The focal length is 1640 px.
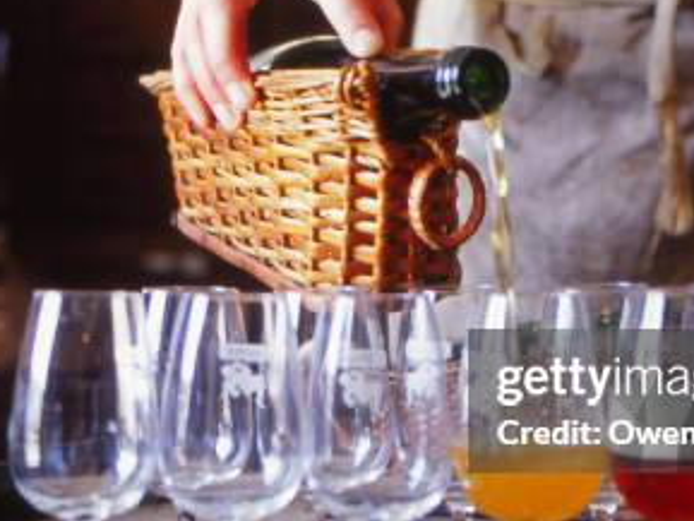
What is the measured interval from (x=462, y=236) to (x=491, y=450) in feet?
0.67

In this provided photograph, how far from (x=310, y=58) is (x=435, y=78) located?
29 centimetres

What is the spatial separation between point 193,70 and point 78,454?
0.48 m

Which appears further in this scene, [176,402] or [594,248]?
[594,248]

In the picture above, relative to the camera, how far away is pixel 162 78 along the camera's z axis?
1.48m

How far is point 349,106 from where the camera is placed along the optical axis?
1.18m

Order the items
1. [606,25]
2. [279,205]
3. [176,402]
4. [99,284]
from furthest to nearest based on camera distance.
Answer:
[99,284] > [606,25] > [279,205] > [176,402]

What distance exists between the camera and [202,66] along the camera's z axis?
4.44 feet

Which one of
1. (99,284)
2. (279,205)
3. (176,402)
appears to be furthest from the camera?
(99,284)

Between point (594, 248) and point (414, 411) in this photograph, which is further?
point (594, 248)

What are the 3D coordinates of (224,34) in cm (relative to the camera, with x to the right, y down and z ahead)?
(-10, -18, 134)

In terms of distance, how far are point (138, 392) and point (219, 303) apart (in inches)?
3.6

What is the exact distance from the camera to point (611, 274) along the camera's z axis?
1813 millimetres

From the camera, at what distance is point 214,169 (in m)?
1.42

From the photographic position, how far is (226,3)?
4.49 feet

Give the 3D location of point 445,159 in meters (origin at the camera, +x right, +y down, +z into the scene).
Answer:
(0.07, -0.07, 1.21)

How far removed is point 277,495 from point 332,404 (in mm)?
68

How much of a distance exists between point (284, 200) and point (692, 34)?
2.25 feet

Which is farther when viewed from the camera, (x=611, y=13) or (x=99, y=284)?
(x=99, y=284)

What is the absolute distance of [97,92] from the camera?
3775 millimetres

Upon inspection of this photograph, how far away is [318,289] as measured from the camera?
3.73ft

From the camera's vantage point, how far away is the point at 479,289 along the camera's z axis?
3.55 feet

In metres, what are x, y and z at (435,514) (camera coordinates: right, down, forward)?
(0.08, 0.22, 1.40)
